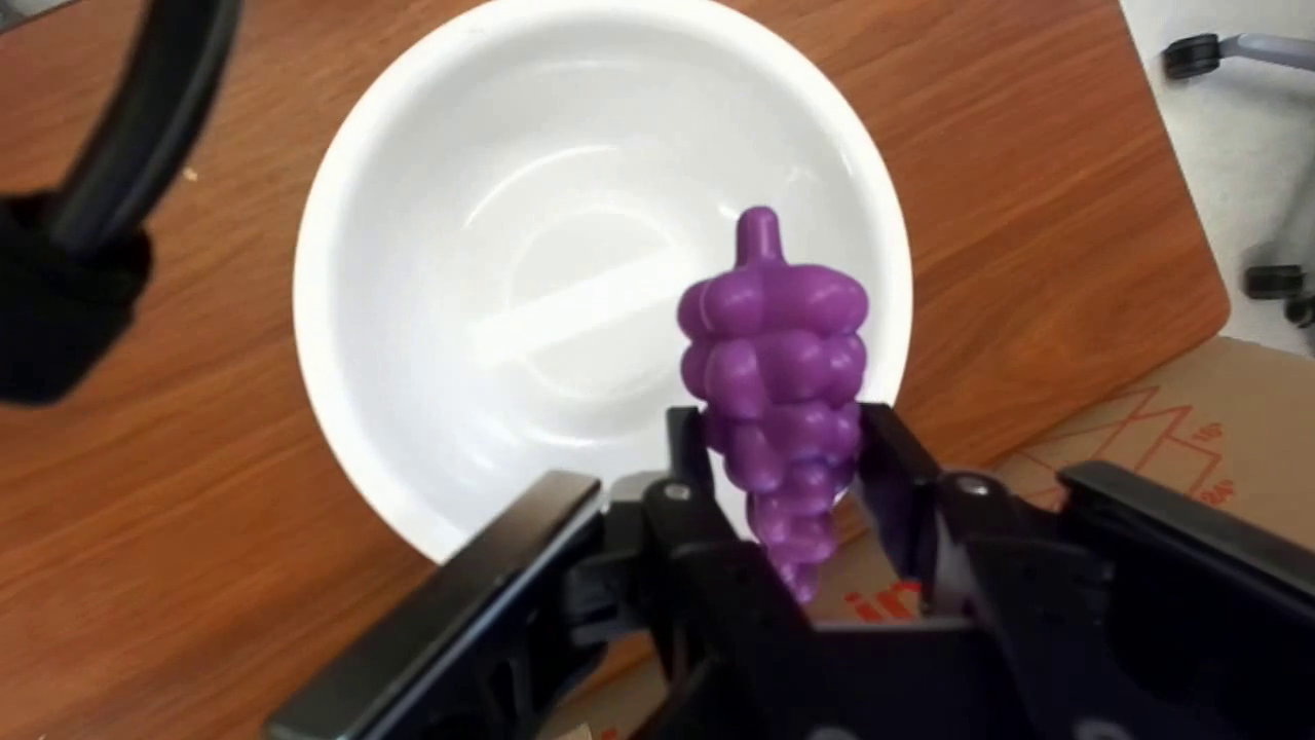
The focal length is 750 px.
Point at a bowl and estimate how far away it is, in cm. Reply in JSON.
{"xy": [411, 309], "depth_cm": 28.5}
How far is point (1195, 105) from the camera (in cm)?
118.0
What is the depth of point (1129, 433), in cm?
33.2
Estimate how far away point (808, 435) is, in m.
0.152
